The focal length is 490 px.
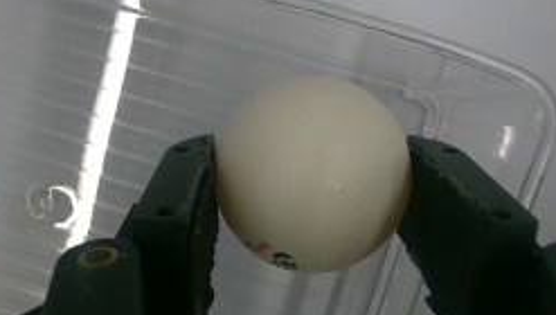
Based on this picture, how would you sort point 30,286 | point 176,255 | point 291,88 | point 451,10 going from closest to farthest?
point 176,255 < point 291,88 < point 451,10 < point 30,286

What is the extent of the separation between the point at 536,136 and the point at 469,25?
4.6cm

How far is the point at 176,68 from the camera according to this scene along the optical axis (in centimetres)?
17.5

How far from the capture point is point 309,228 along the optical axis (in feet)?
0.252

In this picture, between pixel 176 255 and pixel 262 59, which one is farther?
pixel 262 59

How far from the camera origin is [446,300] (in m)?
0.077

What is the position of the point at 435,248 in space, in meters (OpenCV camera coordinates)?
(0.026, 0.015, 0.081)

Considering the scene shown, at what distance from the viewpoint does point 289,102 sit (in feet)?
0.278

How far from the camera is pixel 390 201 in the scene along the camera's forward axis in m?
0.083

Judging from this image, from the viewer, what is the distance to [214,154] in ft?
0.301

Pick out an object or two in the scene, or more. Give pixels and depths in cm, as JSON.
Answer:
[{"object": "white ball", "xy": [311, 172], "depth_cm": 7.7}]

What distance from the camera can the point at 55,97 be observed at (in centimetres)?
17.8

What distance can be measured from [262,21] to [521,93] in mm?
95

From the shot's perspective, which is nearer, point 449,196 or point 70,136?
point 449,196

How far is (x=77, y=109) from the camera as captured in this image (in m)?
0.179

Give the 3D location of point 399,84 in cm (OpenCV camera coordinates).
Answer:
(4.3, -2.6, 17.3)
